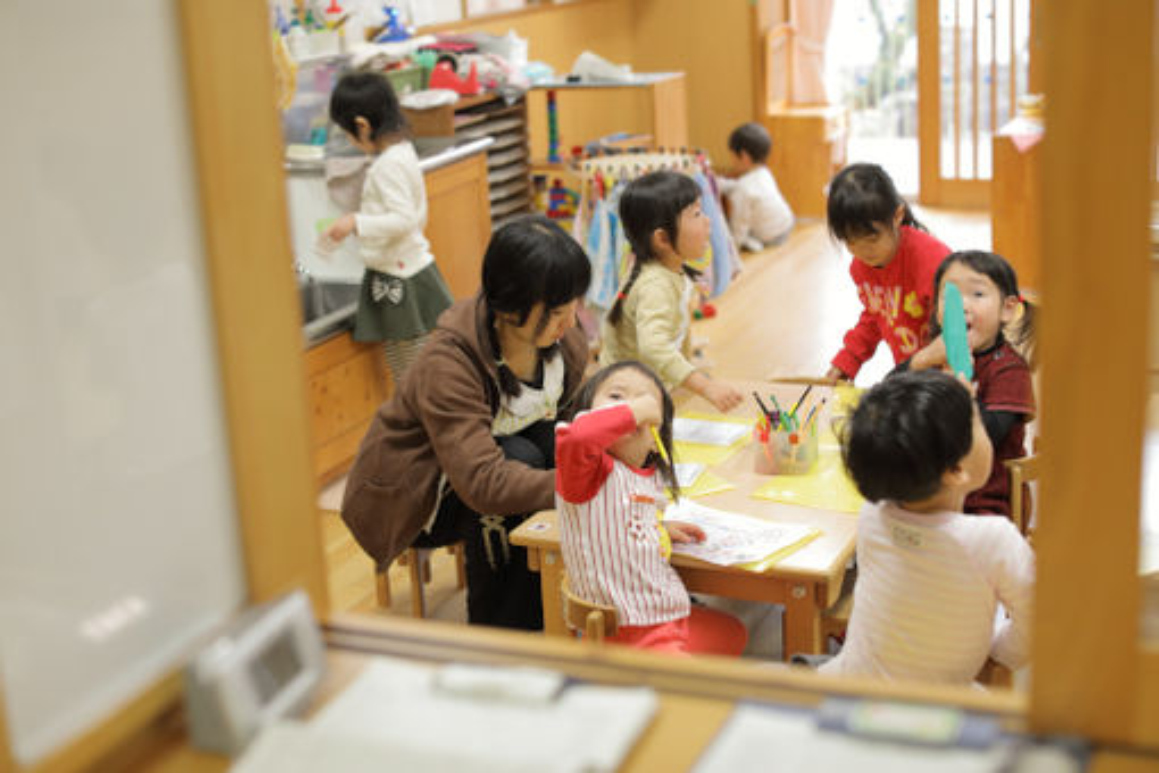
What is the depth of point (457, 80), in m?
5.547
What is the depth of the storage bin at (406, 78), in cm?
552.0
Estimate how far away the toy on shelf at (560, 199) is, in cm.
607.4
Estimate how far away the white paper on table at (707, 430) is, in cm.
317.2
